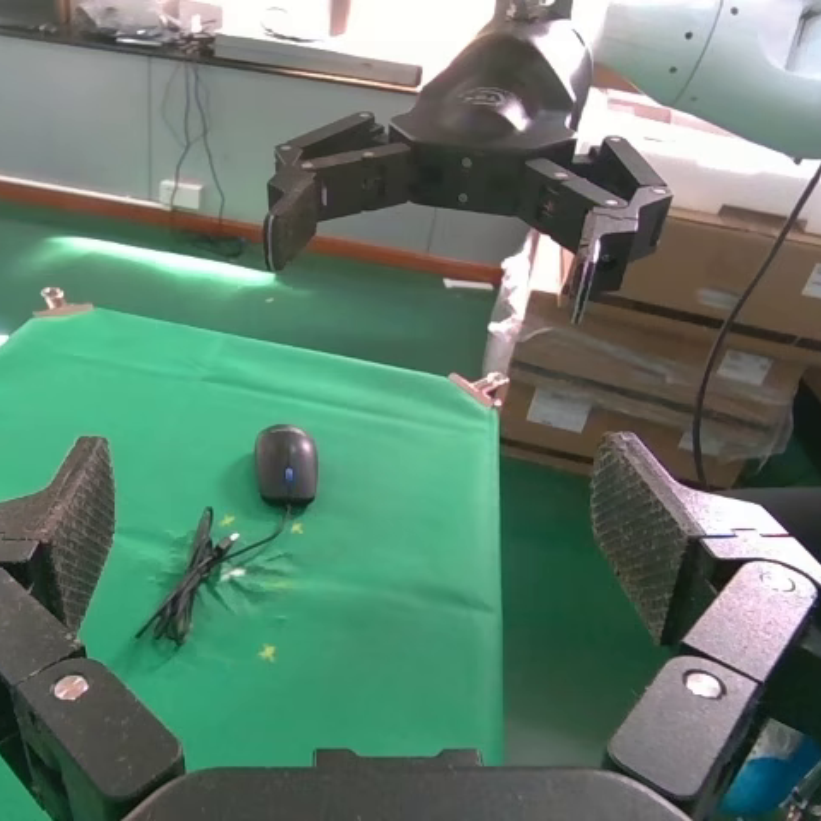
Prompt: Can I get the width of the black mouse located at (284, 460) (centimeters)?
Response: About 6 centimeters.

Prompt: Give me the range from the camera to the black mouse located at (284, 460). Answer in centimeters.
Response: I'd estimate 69 centimeters.

